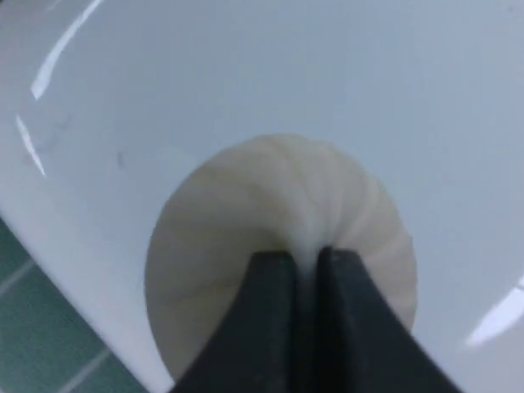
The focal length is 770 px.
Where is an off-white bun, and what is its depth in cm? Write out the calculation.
Position in the image: (282, 194)
Opposite edges: (145, 274), (399, 218)
Apparent size = sqrt((399 - 145)^2 + (274 - 218)^2) = 260 px
Real size ≈ 4.2 cm
Depth = focal length * real size / apparent size = 770 * 4.2 / 260 = 12.4 cm
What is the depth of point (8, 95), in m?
0.24
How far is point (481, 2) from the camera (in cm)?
29.8
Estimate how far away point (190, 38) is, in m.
0.27
